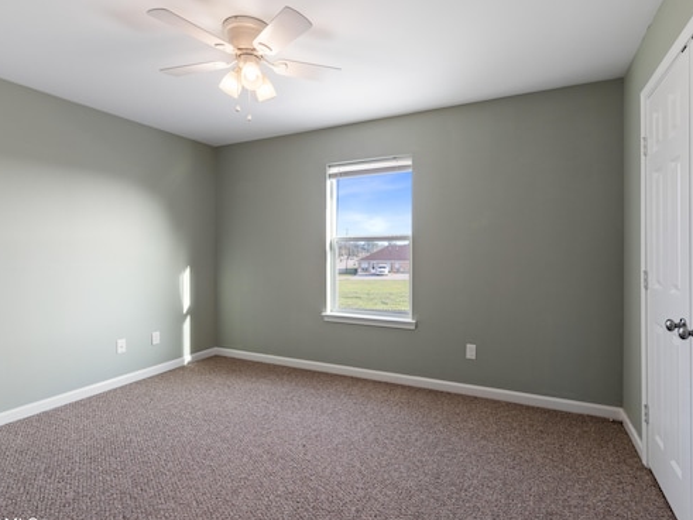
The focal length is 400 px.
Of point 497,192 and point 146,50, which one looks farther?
point 497,192

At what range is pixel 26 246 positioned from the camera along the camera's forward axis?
316 centimetres

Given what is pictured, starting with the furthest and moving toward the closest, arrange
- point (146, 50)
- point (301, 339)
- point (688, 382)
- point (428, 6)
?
point (301, 339), point (146, 50), point (428, 6), point (688, 382)

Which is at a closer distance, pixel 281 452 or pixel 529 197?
pixel 281 452

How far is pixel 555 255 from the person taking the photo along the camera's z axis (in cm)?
307

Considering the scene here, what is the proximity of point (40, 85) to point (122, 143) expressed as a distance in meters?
0.78

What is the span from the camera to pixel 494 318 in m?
3.32

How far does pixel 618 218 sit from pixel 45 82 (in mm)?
4403

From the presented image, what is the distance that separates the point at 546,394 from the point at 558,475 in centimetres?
102

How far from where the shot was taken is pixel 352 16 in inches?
84.2

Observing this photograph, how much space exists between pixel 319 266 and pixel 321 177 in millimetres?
940

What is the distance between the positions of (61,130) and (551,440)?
4420 millimetres

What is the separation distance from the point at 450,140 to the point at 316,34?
5.23 feet

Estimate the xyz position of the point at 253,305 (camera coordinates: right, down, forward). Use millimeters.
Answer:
(-1058, 519, 4628)

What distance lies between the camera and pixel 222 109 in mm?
3586

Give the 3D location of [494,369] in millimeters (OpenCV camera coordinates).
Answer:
(1267, 925, 3339)

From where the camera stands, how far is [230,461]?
2468mm

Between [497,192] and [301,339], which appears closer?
[497,192]

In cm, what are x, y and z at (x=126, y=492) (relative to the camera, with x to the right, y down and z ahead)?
(-115, 121, 217)

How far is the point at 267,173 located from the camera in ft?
14.8

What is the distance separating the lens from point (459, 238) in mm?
3445

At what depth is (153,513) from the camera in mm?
2000

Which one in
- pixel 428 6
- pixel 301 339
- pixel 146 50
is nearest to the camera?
pixel 428 6
